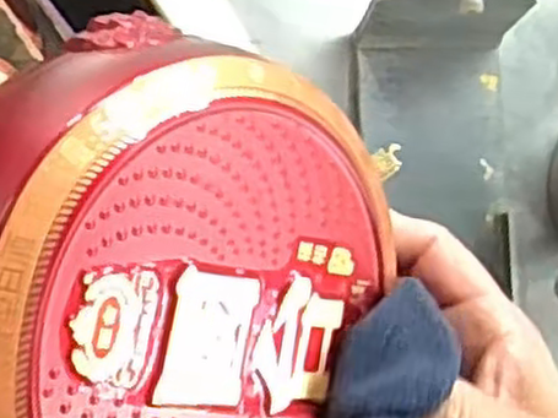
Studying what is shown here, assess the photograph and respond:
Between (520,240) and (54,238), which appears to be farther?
(520,240)

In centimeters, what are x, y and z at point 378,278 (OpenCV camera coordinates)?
(2.8, 1.9, 25.9)

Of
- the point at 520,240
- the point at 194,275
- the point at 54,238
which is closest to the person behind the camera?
the point at 54,238

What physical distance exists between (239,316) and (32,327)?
2.18 inches

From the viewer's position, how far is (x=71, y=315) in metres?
0.191

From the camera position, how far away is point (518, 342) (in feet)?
0.926

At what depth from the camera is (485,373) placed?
10.93 inches

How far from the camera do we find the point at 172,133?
203 mm

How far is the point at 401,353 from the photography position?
0.247m

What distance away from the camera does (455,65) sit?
24.93 inches

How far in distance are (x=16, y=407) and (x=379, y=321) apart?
10.3cm

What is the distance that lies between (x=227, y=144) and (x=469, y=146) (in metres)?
0.446

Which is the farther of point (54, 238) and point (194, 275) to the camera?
point (194, 275)

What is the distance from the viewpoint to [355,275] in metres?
0.253

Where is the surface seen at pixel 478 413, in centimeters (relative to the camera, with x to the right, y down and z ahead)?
(5.3, 5.4, 25.3)

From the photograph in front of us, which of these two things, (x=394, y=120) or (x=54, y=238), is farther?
(x=394, y=120)

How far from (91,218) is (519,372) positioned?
14.6cm

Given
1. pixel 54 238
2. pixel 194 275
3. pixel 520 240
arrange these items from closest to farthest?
pixel 54 238 → pixel 194 275 → pixel 520 240

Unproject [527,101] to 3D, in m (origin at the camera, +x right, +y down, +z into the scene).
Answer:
(0.181, -0.079, 0.670)

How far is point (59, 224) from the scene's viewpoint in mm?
188

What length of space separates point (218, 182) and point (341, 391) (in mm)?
69

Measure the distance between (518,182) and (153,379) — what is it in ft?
1.623

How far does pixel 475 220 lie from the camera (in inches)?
24.71
